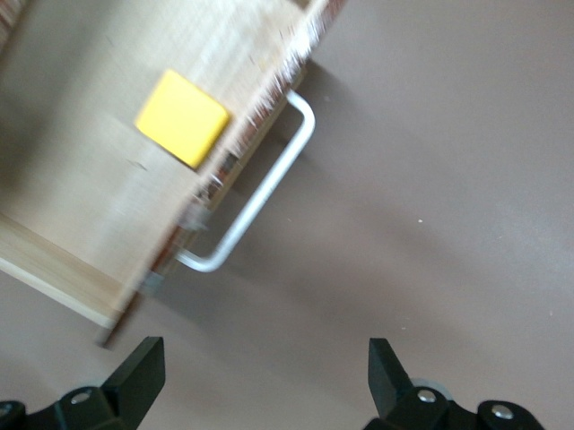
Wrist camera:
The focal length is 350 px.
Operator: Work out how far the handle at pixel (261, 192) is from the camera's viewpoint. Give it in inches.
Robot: 11.2
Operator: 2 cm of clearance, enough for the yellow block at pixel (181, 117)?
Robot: No
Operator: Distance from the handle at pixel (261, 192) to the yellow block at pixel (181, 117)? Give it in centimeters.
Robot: 8.3
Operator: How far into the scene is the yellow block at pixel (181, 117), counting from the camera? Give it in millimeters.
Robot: 250
